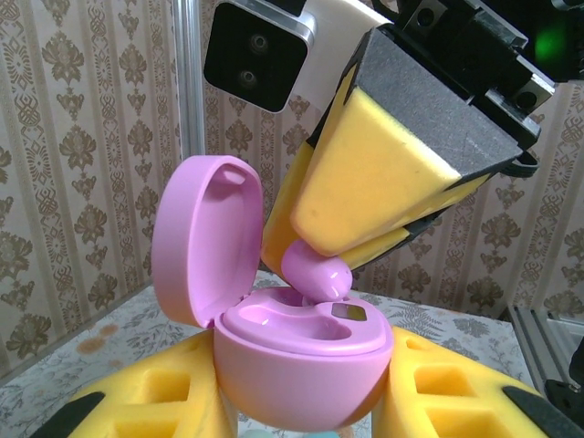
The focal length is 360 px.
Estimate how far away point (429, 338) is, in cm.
61.3
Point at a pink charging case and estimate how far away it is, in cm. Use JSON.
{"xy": [301, 365], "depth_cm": 6.0}
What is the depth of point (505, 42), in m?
0.110
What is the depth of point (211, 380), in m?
0.065
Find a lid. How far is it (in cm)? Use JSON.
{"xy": [210, 216], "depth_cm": 9.2}
